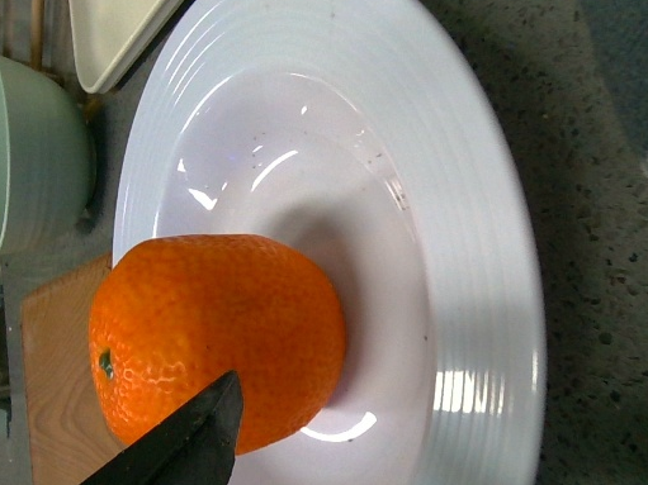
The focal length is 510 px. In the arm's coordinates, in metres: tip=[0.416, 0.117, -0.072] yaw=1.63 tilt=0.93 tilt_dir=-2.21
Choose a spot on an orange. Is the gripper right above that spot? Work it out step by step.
Orange: at (220, 340)
Spot straight below the gripper: (463, 378)
Error right in the picture ≈ -0.055 m
Error up in the picture ≈ 0.005 m
Picture right, in the arm's axes = (cos(yaw), sin(yaw)) = (cos(1.63), sin(1.63)) = (-0.059, 0.998)
Picture up, in the arm's axes = (-sin(yaw), cos(yaw)) = (-0.998, -0.059)
Move = error right × picture right + error up × picture up = -0.055 × (-0.059, 0.998) + 0.005 × (-0.998, -0.059) = (-0.002, -0.055) m
New position = tip + move = (0.416, 0.117) + (-0.002, -0.055) = (0.414, 0.062) m
Distance to move = √((-0.002)² + (-0.055)²) = 0.055 m
Lined up (within 0.02 m)? 0.055 ≥ 0.02, so no
